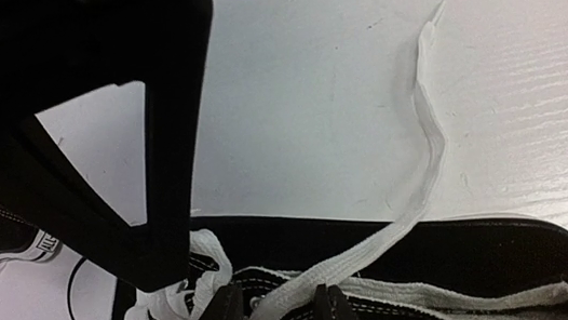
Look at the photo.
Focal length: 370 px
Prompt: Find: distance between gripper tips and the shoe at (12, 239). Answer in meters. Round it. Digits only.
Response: 0.26

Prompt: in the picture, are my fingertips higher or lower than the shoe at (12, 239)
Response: lower

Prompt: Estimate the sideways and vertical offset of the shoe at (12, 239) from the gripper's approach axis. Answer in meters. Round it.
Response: 0.22 to the left, 0.11 down

